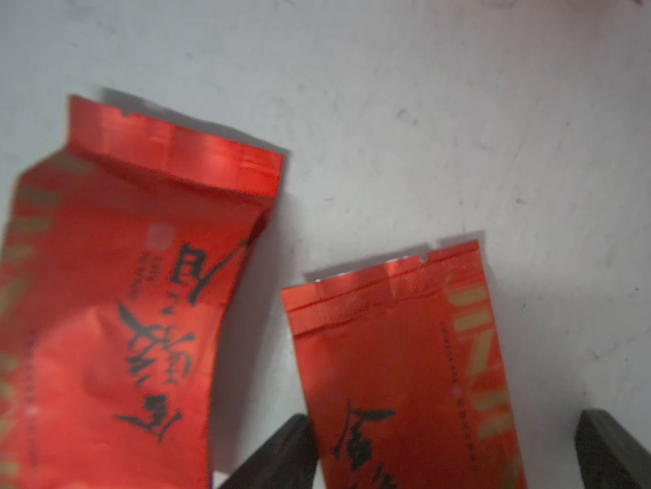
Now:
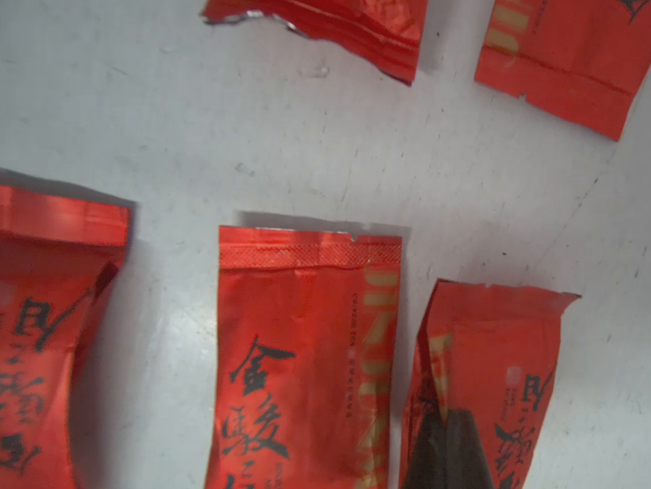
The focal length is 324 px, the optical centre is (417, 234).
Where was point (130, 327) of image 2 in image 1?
[268, 290]
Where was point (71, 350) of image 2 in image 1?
[222, 307]
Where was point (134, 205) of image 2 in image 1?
[287, 153]
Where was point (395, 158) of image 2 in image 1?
[586, 109]
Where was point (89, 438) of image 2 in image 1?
[217, 409]
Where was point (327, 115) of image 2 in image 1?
[508, 54]
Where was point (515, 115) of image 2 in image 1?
out of view
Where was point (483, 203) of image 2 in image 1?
out of view
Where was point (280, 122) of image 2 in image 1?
[453, 61]
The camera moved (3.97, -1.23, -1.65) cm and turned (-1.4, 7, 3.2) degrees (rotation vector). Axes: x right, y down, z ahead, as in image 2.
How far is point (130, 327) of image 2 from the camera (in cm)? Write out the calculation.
In image 1: (268, 290)
Lens distortion: small
Without the rotation = (268, 290) rotated by (1.4, -7, -3.2) degrees = (221, 295)
Shift in x = 221 - 130 = 91 px
Pixels from centre = 221 - 417 = -196 px
Depth = (focal length * move right - pixels from centre * move ahead) / shift = (324 * 3.97 - (-196) * (-1.65)) / 91 = (1286.28 - 323.4) / 91 = 962.88 / 91 = 10.6 cm
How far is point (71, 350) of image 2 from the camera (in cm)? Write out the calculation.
In image 1: (222, 307)
Lens distortion: small, but non-square pixels can throw off triangulation
Estimated depth ~ 8.7 cm
